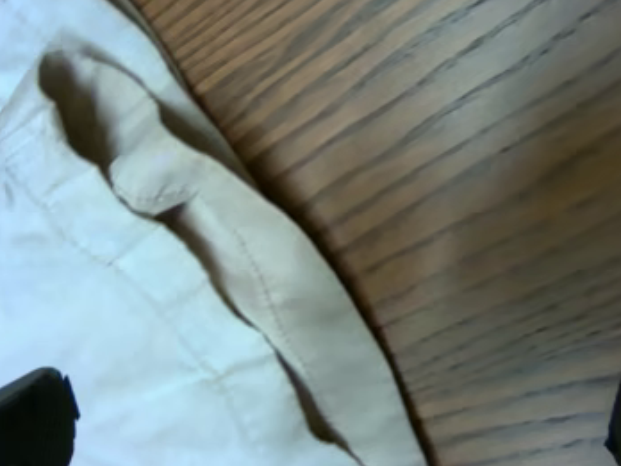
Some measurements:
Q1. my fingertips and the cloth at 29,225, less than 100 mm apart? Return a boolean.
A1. False

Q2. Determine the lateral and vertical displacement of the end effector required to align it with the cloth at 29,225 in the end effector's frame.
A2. 117 mm to the left, then 30 mm down

